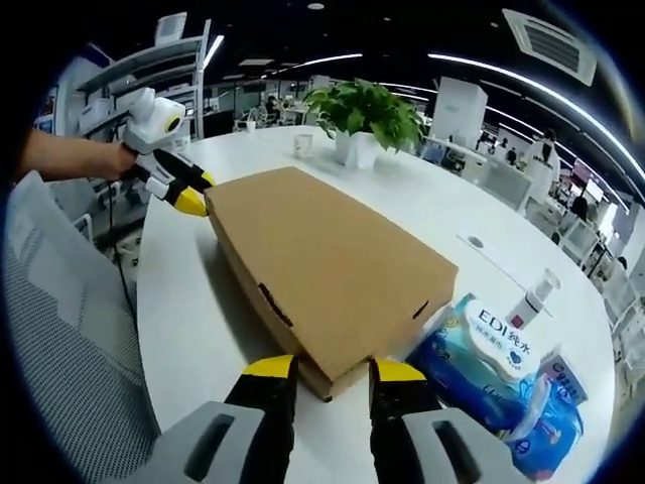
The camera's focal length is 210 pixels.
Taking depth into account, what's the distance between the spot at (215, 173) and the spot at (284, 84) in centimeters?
Roughly 682.2cm

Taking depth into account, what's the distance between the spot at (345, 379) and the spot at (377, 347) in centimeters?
Roughly 2.5cm

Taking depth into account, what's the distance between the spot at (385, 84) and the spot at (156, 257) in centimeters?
Roughly 673.6cm

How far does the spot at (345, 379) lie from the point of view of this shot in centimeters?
Roughly 10.3cm

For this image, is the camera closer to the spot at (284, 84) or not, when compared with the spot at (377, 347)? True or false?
False

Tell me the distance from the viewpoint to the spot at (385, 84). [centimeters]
Roughly 440.3cm

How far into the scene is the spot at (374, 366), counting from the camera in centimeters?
Roughly 9.7cm

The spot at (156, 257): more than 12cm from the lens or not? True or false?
True

